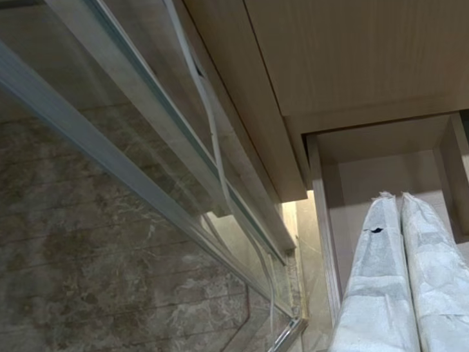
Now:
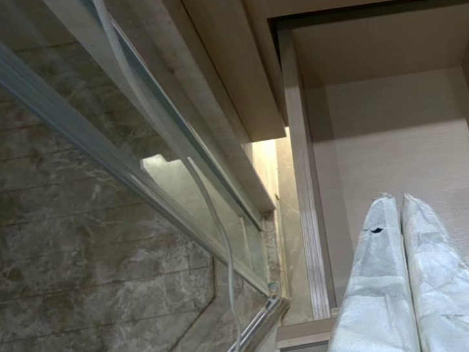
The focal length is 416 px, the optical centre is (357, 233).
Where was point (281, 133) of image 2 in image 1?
[304, 196]
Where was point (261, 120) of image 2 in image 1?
[290, 188]
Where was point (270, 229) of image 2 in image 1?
[292, 263]
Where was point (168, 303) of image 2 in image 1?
[212, 322]
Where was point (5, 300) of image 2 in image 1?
[84, 318]
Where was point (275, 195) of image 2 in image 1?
[295, 236]
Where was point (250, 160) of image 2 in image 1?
[279, 214]
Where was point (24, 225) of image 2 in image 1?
[94, 258]
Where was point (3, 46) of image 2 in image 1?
[190, 214]
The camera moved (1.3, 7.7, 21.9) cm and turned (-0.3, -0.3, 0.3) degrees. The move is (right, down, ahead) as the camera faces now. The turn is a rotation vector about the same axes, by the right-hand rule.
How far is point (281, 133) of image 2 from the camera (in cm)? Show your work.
In image 1: (304, 196)
Lens distortion: small
Corrected for the turn = (304, 196) rotated by (0.3, 0.3, -0.3) degrees = (306, 194)
Disparity in y = 194 - 133 = 61 px
Pixels from centre = 194 - 233 = -39 px
Depth = (focal length * move down - pixels from centre * move ahead) / disparity = (416 * 7.7 - (-39) * 21.9) / 61 = (3203.2 - (-854.1)) / 61 = 4057.3 / 61 = 66.5 cm
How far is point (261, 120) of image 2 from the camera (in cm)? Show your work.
In image 1: (290, 188)
Lens distortion: small
Corrected for the turn = (290, 188) rotated by (0.3, 0.3, -0.3) degrees = (292, 186)
Disparity in y = 186 - 120 = 66 px
Pixels from centre = 186 - 233 = -47 px
Depth = (focal length * move down - pixels from centre * move ahead) / disparity = (416 * 7.7 - (-47) * 21.9) / 66 = (3203.2 - (-1029.3)) / 66 = 4232.5 / 66 = 64.1 cm
